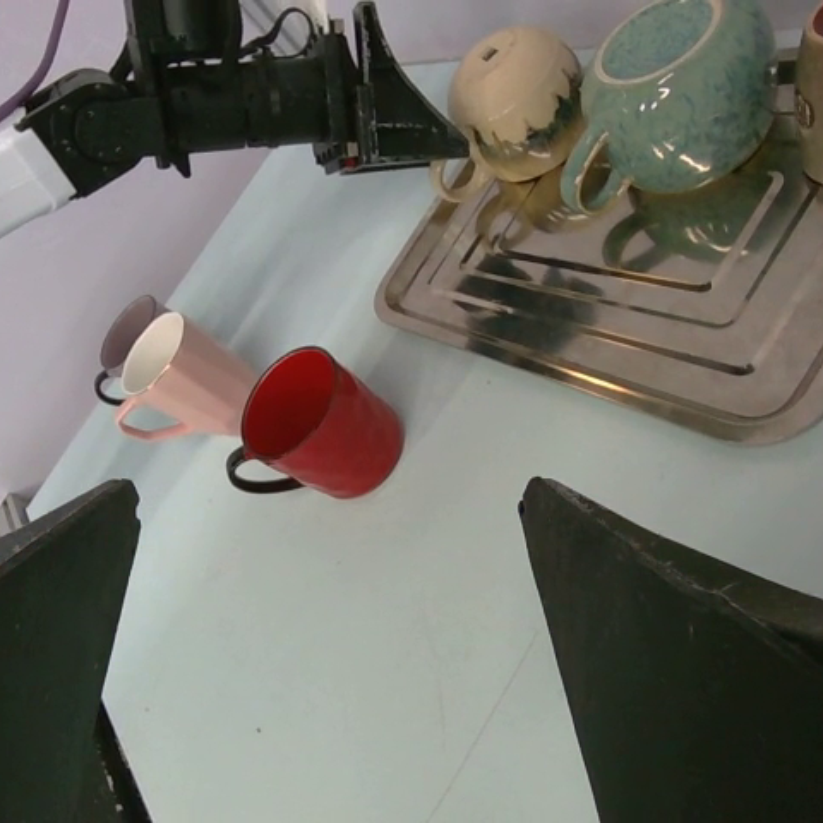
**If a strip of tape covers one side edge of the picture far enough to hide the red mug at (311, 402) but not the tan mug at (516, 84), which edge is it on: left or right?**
left

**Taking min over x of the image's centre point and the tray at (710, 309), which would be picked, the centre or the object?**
the centre

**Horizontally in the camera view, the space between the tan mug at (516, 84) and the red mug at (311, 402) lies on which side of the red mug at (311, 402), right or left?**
right

